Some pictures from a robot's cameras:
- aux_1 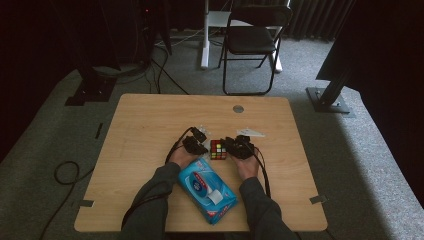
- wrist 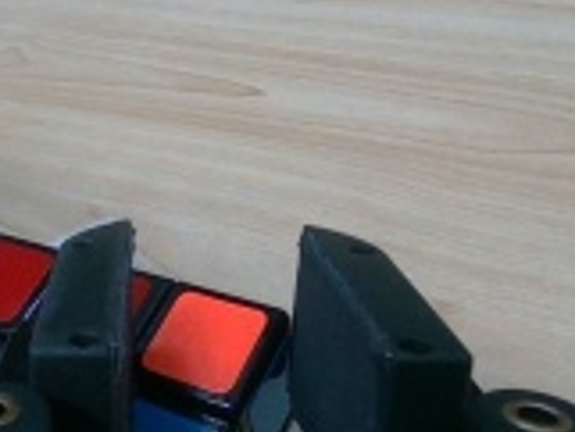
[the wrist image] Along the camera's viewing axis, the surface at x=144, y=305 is 0.098 m out.
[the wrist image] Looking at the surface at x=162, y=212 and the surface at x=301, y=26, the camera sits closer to the surface at x=162, y=212.
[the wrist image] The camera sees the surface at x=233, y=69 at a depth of 0.246 m.
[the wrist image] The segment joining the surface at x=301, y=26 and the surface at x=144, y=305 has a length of 0.174 m.
